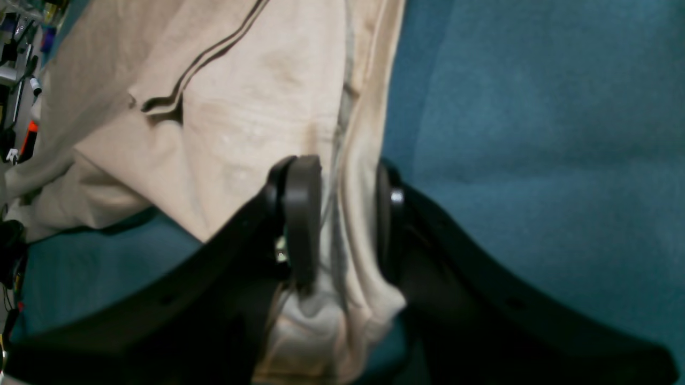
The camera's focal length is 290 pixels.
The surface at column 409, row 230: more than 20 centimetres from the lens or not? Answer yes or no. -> no
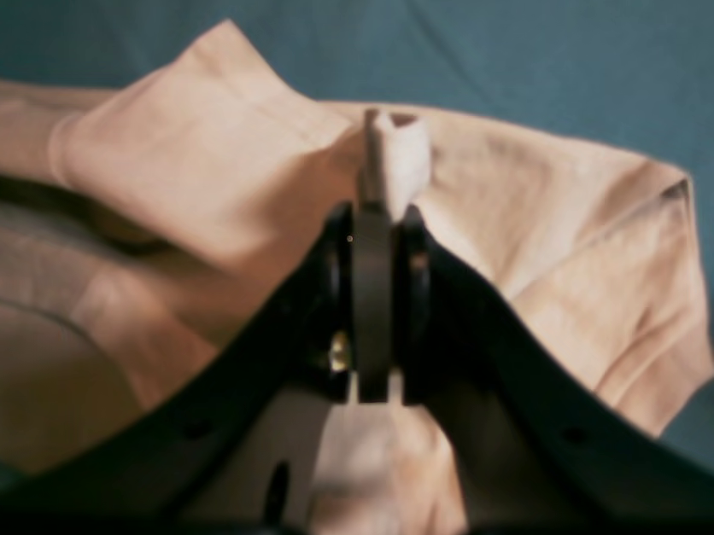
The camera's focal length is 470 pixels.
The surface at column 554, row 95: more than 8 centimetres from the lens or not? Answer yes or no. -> yes
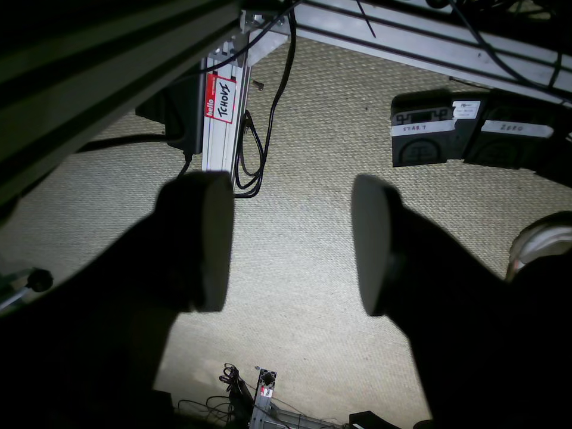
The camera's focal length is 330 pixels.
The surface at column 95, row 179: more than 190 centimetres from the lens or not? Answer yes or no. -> no
